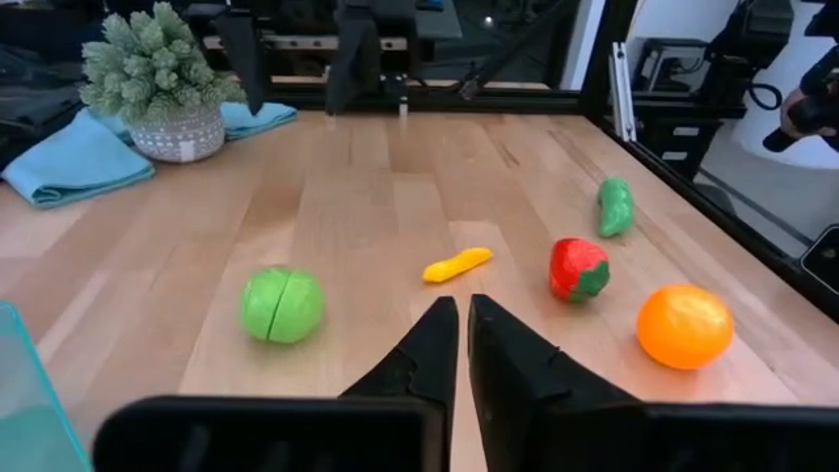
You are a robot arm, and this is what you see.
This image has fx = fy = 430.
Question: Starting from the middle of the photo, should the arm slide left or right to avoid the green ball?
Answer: right

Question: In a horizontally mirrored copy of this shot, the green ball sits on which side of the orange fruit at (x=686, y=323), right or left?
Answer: right

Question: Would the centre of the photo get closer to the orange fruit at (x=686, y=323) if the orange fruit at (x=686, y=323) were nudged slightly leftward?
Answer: yes

